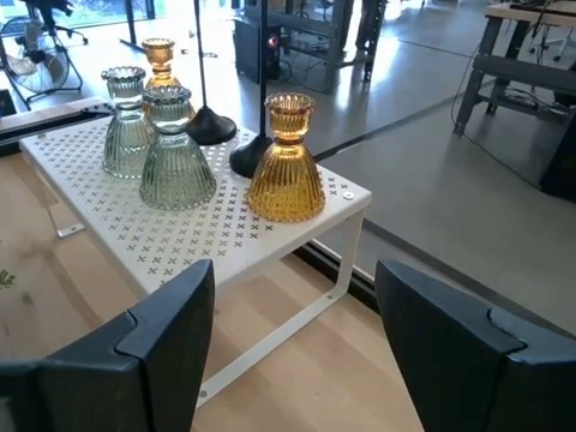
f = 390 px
Prompt: dist the amber holder at pixel (287,162) to the point at (413,33)? Reply in plain English.
Response: Around 4.88 m, point to point.

Prompt: What distance is the point at (517,257) from the camera at? Reply in plain English.
Response: Looks like 1.91 m.

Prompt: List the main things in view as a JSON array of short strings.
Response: ["glass holders", "white perforated stand", "black poles with round bases", "fan", "desks", "cables", "gripper fingers"]

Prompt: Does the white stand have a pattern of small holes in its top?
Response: Yes, small cross-shaped holes.

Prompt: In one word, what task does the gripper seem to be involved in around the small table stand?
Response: Arranging

Prompt: From this vantage point, how far off is the amber holder at pixel (287,162)? Reply in plain English.
Response: The depth is 0.32 m.

